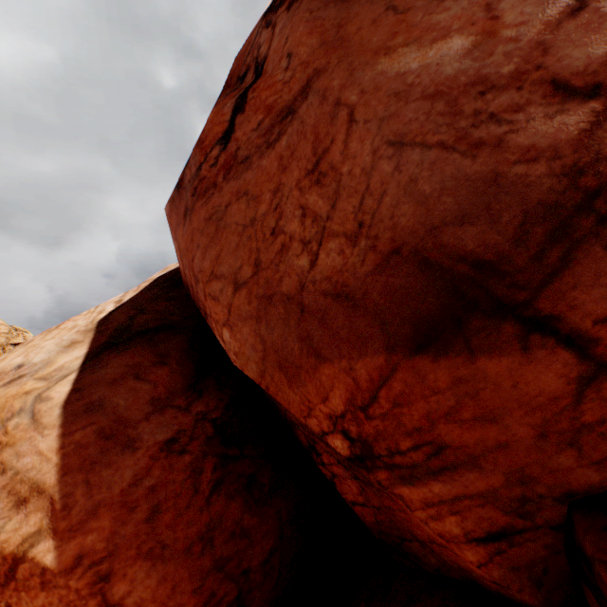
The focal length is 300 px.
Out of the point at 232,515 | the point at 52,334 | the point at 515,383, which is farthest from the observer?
the point at 52,334

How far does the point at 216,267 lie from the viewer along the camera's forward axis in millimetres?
6004

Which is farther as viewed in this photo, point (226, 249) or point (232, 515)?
point (232, 515)

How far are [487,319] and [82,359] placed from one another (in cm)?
791

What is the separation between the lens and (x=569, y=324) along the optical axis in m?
3.07

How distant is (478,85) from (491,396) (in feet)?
11.6

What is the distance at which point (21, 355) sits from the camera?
7.26 meters

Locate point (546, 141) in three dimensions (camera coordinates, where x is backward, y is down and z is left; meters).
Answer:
(-2.92, -1.55, -2.34)

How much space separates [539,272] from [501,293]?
37 cm

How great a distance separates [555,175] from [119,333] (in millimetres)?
8450

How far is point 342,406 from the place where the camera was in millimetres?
4520

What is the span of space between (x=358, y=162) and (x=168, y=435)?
20.5ft

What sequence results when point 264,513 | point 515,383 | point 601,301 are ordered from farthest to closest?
point 264,513 → point 515,383 → point 601,301

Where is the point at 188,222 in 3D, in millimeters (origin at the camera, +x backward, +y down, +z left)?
(-6969, -1862, 2646)

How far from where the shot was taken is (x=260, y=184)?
220 inches

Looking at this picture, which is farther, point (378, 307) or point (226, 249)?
point (226, 249)

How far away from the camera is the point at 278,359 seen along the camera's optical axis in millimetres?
5289

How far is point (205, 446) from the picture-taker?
22.0 ft

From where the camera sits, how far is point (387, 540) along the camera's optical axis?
661 centimetres

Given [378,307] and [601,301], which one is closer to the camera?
[601,301]

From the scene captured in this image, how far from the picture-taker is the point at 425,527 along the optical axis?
202 inches

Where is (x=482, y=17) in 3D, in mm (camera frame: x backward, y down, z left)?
(-3580, -3373, -2109)

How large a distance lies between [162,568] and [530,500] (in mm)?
6215
